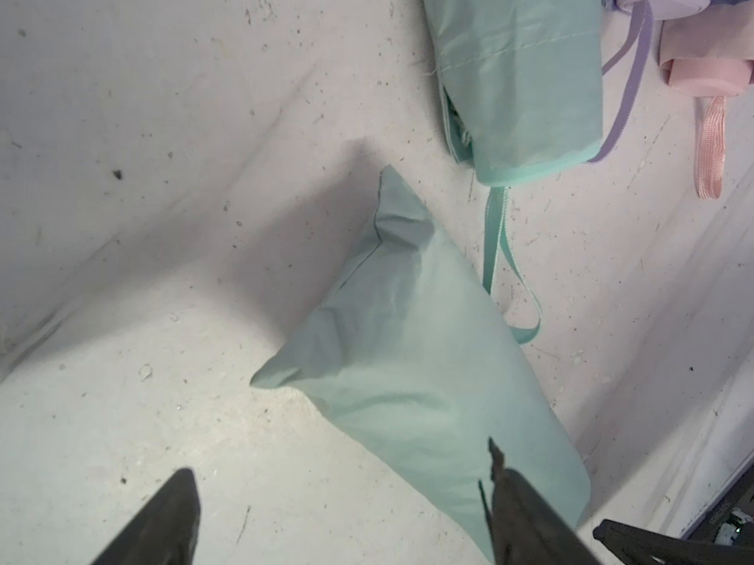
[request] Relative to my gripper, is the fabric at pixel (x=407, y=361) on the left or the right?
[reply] right
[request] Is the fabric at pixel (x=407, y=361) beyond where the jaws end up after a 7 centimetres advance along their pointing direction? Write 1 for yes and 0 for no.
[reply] 0
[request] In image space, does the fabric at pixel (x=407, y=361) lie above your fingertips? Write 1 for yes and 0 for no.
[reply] 1
